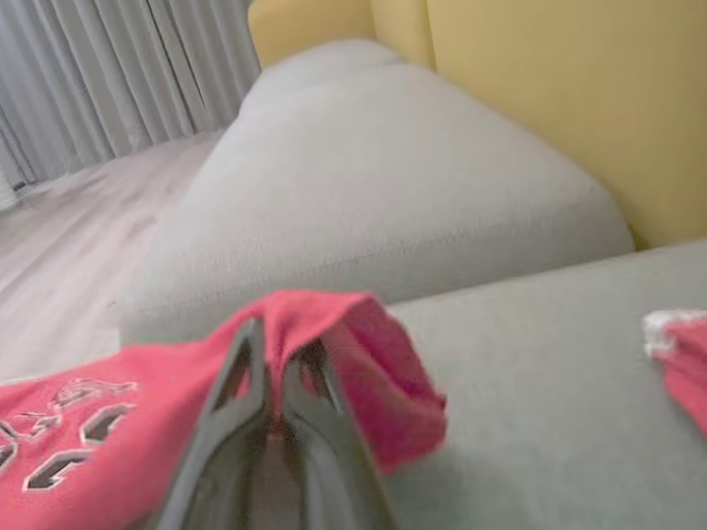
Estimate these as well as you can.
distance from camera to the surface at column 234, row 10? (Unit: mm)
~3164 millimetres
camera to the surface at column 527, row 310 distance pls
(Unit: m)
~0.318 metres
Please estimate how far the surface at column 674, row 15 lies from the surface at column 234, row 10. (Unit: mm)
~3184 millimetres
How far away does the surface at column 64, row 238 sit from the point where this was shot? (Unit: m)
~2.020 metres
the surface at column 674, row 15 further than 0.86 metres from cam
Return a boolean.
False
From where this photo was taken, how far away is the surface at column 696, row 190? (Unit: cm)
~49.9 centimetres
